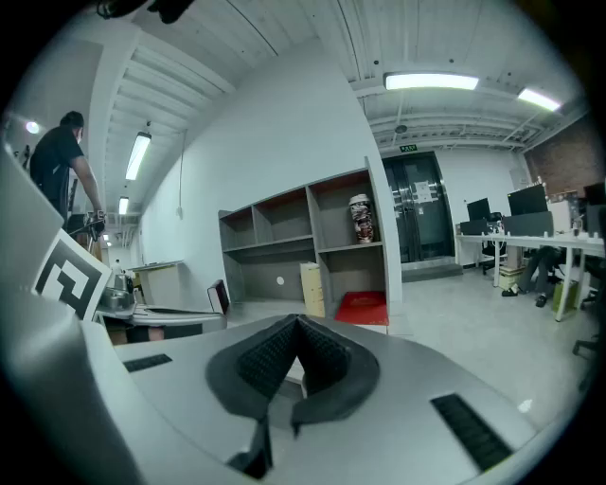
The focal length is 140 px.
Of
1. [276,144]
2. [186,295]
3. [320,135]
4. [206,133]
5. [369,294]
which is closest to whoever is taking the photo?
[369,294]

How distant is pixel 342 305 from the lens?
1.714ft

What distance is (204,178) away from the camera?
1.133 metres

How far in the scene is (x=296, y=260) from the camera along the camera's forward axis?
76.6cm

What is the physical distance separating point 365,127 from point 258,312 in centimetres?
108.0

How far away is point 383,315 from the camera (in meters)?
0.388

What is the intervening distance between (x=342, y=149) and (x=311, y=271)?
2.013 ft

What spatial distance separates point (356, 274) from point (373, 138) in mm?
666

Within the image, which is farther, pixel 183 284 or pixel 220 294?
pixel 183 284

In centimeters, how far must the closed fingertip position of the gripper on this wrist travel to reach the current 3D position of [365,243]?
44.6

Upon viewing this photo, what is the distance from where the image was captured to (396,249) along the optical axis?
55.9cm

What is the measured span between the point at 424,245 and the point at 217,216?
3.558 metres

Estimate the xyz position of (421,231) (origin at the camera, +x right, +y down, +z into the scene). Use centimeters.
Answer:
(253.1, -27.8, 246.8)

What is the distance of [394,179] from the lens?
265.1cm

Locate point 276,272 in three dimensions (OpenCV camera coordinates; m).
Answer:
(-0.147, 0.163, 0.830)

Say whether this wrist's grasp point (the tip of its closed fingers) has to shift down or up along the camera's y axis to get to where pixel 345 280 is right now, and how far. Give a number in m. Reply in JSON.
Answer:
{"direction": "down", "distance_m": 0.120}

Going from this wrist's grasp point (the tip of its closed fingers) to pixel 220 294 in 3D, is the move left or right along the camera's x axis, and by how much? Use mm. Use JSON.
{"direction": "left", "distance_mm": 416}

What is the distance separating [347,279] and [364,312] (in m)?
0.220

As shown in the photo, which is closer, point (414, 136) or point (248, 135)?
point (248, 135)

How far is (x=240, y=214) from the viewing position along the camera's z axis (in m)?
0.808

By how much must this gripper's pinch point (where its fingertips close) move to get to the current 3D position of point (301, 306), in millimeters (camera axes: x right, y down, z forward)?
(10, 253, 571)

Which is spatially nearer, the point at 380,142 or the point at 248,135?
the point at 248,135

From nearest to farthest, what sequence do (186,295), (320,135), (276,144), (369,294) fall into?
(369,294)
(320,135)
(276,144)
(186,295)

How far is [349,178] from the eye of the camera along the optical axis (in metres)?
0.523

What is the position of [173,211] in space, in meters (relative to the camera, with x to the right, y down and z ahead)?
(-1.652, -0.432, 1.474)

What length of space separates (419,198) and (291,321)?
142.35 inches

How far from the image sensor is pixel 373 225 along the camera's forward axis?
538 mm
